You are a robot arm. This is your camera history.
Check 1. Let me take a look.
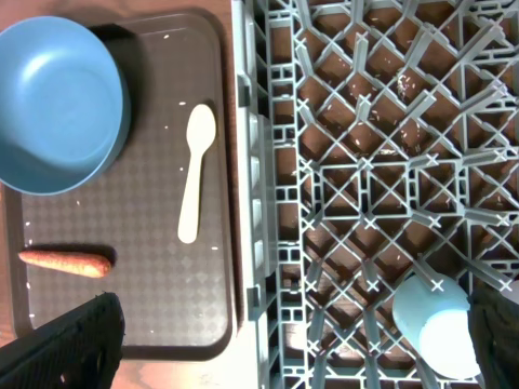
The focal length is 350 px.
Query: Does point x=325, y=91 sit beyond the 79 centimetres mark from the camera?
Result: No.
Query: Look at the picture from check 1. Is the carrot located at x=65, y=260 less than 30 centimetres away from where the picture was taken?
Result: No.
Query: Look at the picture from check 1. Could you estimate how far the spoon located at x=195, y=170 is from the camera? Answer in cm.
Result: 41.5 centimetres.
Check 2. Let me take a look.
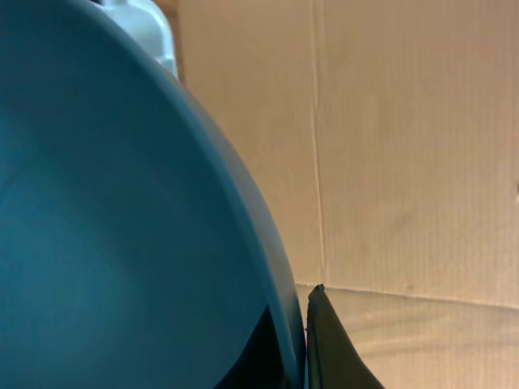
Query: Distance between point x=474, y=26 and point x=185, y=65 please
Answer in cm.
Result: 32.4 centimetres.
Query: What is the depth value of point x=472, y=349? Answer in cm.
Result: 34.6 centimetres.
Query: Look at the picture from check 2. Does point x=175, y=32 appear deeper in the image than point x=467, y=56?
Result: Yes.
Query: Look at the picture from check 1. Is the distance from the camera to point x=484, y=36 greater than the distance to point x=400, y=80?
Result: No.
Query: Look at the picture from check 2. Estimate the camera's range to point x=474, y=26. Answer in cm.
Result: 29.1 centimetres.
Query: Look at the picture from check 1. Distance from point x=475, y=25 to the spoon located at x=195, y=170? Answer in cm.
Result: 33.8 centimetres.
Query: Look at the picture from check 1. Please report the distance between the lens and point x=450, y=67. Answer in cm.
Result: 34.7 centimetres.
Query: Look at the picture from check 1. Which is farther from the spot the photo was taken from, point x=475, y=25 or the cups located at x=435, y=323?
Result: Point x=475, y=25.
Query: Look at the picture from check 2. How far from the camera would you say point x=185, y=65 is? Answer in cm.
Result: 45.1 centimetres.
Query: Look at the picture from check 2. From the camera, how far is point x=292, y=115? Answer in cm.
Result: 39.3 centimetres.
